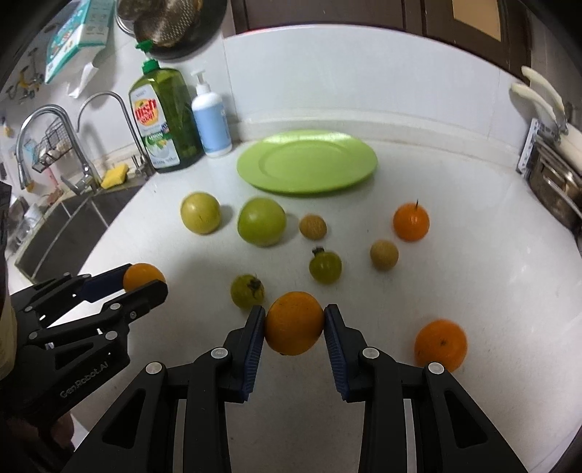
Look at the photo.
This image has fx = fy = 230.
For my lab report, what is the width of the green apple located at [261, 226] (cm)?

4.7

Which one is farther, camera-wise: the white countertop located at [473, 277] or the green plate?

green plate

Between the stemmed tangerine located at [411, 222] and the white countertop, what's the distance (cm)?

9.5

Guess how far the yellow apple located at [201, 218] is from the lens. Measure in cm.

23.2

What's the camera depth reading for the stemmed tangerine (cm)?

20.3

